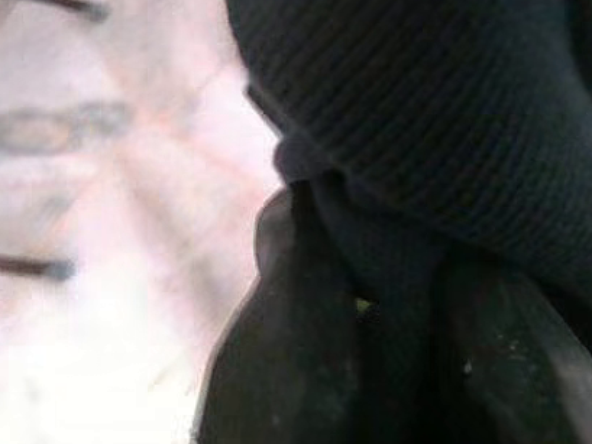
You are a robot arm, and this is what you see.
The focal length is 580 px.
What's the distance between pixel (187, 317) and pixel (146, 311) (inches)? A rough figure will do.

2 inches

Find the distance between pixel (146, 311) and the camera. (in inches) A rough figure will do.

29 inches

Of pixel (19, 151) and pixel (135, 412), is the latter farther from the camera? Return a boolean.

false

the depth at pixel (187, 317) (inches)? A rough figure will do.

29 inches

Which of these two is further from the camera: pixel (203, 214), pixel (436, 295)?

pixel (203, 214)

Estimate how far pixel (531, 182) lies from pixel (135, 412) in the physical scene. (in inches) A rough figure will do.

28 inches

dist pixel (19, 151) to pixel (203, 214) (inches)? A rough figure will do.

12 inches

